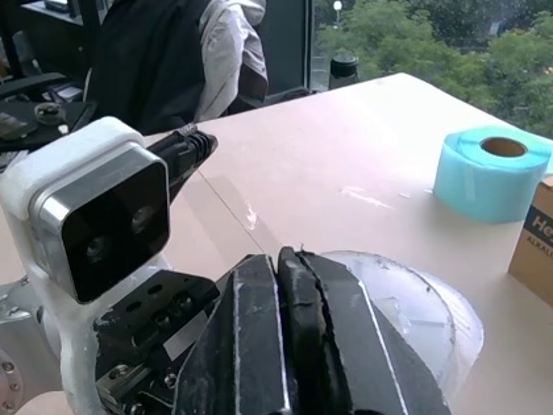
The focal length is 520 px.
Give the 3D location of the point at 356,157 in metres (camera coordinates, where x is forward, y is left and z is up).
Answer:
(0.609, -0.089, 0.056)

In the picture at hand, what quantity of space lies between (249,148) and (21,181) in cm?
50.2

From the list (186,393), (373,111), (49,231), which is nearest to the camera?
(186,393)

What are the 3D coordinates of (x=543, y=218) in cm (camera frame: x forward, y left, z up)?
(39.8, -19.3, -0.8)

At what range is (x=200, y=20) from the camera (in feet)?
3.35

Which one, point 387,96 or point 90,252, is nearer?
point 90,252

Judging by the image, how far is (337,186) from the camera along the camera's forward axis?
562mm

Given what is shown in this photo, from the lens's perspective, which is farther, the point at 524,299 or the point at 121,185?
the point at 524,299

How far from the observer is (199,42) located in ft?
3.33

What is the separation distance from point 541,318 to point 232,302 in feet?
1.28

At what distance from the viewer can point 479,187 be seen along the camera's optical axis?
485 millimetres

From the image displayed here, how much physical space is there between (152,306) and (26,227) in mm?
51

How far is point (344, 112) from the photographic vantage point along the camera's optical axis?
0.71 m

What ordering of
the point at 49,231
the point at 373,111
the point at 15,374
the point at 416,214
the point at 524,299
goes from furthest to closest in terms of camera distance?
1. the point at 373,111
2. the point at 416,214
3. the point at 524,299
4. the point at 15,374
5. the point at 49,231

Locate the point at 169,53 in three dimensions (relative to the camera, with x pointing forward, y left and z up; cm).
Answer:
(102.8, 21.2, 30.3)

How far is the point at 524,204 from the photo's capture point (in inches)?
18.95

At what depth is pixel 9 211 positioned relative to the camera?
0.15m

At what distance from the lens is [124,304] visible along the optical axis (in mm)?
181

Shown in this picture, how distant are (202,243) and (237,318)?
1.392ft

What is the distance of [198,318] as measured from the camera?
18.0 centimetres

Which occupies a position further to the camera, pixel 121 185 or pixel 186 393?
pixel 121 185

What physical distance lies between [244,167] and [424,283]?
463 millimetres
